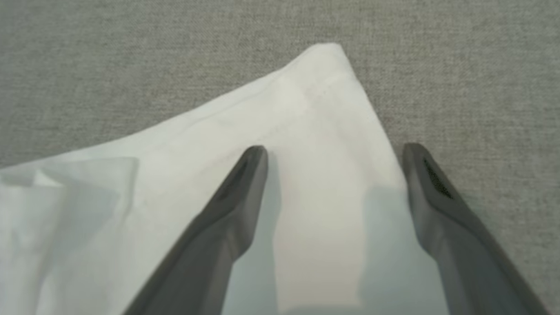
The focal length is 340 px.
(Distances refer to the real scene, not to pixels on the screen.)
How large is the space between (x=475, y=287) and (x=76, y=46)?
0.545 ft

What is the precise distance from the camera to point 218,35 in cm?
13.4

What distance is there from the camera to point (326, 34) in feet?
0.404

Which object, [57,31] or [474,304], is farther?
[57,31]

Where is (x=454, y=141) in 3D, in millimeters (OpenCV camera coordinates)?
(54, -5, 101)

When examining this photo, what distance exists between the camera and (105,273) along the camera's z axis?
0.376 feet

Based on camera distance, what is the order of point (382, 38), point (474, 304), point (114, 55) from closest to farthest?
point (474, 304) < point (382, 38) < point (114, 55)

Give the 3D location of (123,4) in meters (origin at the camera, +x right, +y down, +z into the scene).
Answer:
(-0.069, -0.068, 0.152)

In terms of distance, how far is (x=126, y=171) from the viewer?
122 mm

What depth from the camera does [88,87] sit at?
0.139 metres

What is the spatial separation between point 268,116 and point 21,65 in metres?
0.115

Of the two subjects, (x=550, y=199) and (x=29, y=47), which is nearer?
(x=550, y=199)

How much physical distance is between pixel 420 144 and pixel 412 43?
40mm

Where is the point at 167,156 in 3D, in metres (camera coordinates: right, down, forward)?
(-0.038, -0.001, 0.121)

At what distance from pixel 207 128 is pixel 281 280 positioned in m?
0.055

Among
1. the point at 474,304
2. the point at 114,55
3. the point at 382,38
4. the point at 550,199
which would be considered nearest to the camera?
the point at 474,304

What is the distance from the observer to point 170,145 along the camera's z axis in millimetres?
122

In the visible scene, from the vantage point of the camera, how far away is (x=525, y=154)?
0.311ft

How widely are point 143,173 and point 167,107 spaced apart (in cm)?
2.5

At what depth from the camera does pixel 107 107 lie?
0.134 meters

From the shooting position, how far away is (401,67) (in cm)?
11.2

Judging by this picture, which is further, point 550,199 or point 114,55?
point 114,55
